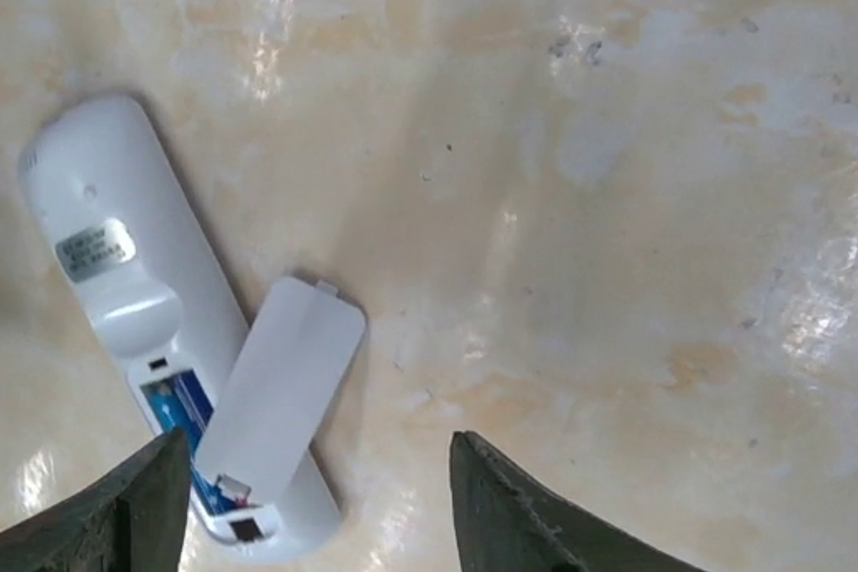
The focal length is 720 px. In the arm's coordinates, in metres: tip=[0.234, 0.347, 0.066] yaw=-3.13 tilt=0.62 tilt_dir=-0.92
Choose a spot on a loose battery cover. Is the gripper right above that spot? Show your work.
Loose battery cover: pixel (282, 380)
Going straight down, the gripper lands at: (397, 354)
Gap right in the image ≈ -0.028 m
Gap up in the image ≈ -0.008 m
Image right, in the arm's axes = (cos(yaw), sin(yaw)) = (cos(-3.13), sin(-3.13)) = (-1.000, -0.012)
Image up, in the arm's axes = (-sin(yaw), cos(yaw)) = (0.012, -1.000)
Move = gap right × image right + gap up × image up = -0.028 × (-1.000, -0.012) + (-0.008) × (0.012, -1.000) = (0.028, 0.008) m
New position = tip + move = (0.234, 0.347) + (0.028, 0.008) = (0.262, 0.355) m
Distance to move = √(0.028² + 0.008²) = 0.029 m
Lined up (within 0.02 m)? 0.029 ≥ 0.02, so no
